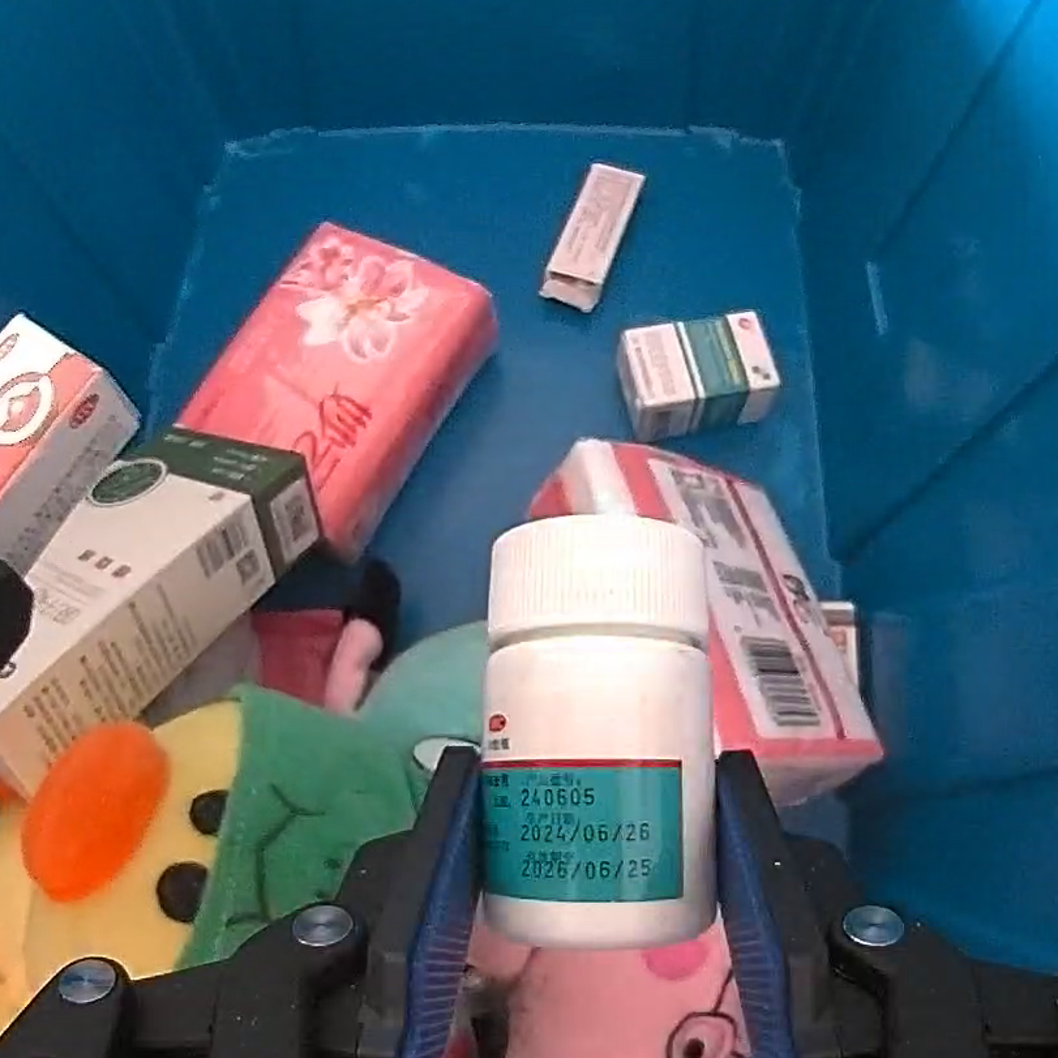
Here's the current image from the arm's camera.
Relative to the white pill bottle, which way is the yellow plush duck in the photo: right or left? -> Left
is the white pill bottle too wide for a gripper opening of 42 millimetres? -> No
